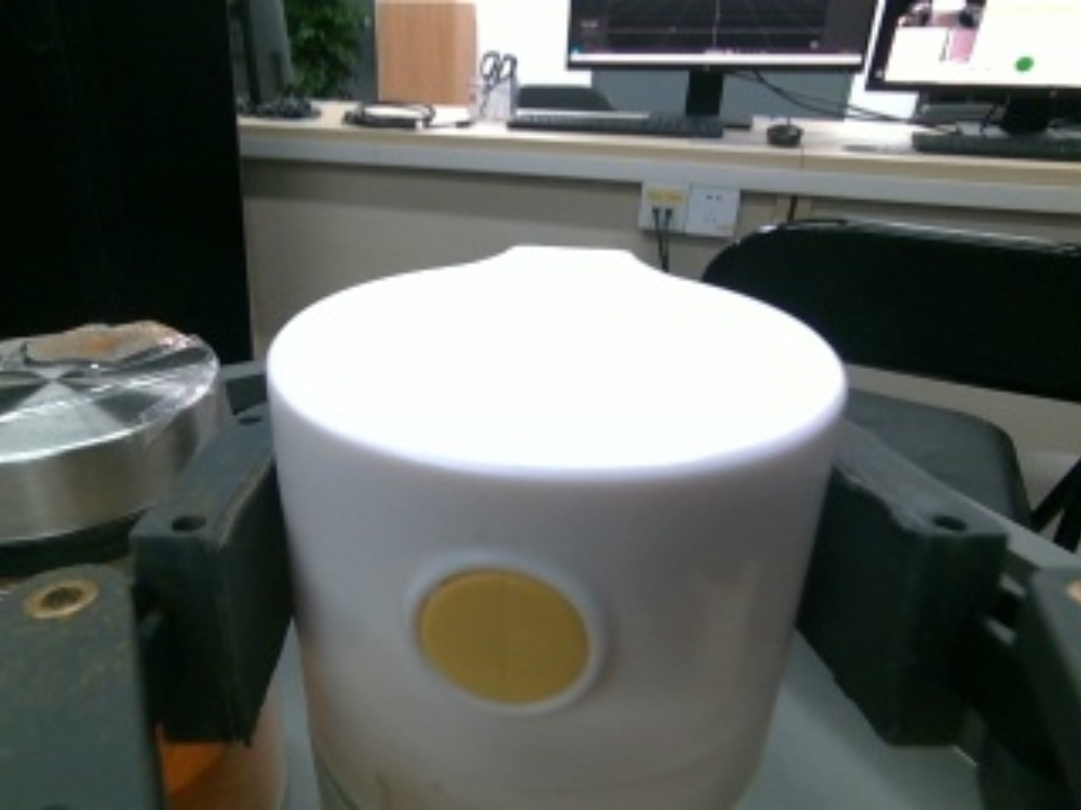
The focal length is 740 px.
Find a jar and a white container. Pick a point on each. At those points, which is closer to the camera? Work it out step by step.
Jar: pixel (38, 420), depth ≈ 13.5 cm
White container: pixel (545, 440), depth ≈ 6.1 cm
Comparison: 6.1 < 13.5
Closer to the camera: white container
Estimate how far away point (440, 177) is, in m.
1.496
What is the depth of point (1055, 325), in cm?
68.4
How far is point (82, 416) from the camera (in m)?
0.136
